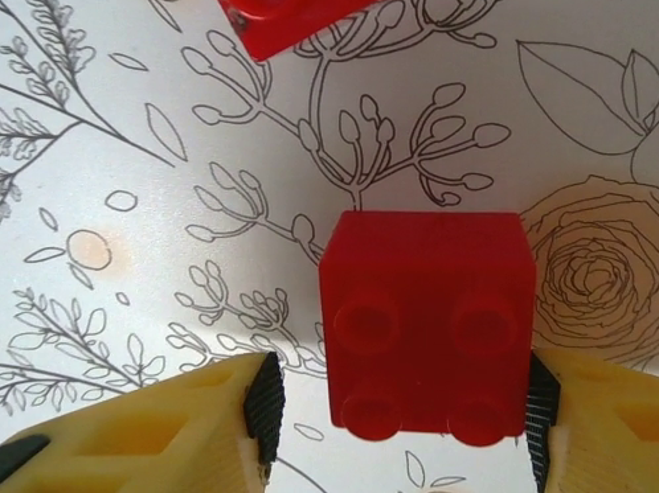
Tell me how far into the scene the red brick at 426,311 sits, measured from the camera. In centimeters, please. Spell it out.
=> Eight centimetres.
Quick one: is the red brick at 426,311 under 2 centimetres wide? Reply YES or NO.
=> NO.
